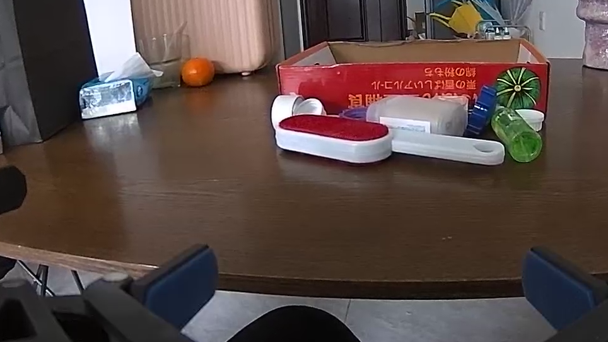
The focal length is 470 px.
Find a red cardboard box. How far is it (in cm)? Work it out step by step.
Position in the image: (344, 74)
Edge pixels: (278, 77), (549, 75)
Size in pixels = sqrt((549 - 278)**2 + (77 - 75)**2) = 271 px
Physical size ~ 32.8 cm
Distance from the camera = focal length * physical size / size in pixels = 470 * 32.8 / 271 = 56.9 cm
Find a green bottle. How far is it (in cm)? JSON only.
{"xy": [522, 142], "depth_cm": 42.0}
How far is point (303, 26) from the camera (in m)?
5.241
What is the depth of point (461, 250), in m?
0.290
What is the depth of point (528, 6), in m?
2.402
